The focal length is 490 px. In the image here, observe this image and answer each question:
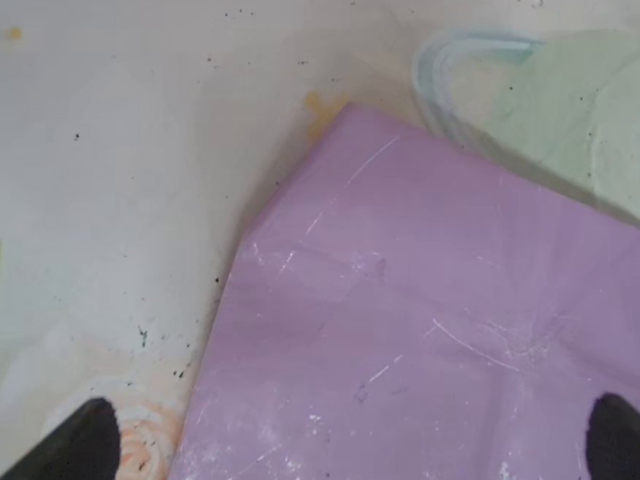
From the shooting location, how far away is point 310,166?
7.78 inches

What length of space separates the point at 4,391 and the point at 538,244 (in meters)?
0.214

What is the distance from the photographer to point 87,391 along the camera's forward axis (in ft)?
0.596

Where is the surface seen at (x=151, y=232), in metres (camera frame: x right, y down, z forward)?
(-0.060, -0.004, 0.183)

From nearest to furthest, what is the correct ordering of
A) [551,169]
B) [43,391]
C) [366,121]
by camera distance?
[43,391] < [366,121] < [551,169]

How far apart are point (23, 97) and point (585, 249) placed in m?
0.245

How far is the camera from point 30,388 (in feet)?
0.581

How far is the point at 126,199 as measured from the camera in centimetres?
18.0

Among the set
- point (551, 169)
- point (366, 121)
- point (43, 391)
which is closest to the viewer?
point (43, 391)

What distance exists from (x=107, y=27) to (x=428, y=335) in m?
0.169

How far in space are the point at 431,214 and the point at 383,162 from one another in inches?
1.19

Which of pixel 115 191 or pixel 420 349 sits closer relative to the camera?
pixel 115 191

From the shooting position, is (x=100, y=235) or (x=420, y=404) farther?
(x=420, y=404)

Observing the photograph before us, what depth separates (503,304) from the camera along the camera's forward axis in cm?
22.5

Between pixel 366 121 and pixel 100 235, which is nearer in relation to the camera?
pixel 100 235

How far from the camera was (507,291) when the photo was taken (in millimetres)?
225

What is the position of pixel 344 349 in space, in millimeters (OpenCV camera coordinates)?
(11, 38, 205)

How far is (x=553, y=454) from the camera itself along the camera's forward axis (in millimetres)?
235

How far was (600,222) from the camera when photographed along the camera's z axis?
0.784ft

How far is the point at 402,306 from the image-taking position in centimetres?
21.1

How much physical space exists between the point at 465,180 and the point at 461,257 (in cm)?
3.2

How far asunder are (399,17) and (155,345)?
0.156m

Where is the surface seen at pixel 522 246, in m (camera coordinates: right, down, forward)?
(0.095, 0.002, 0.227)
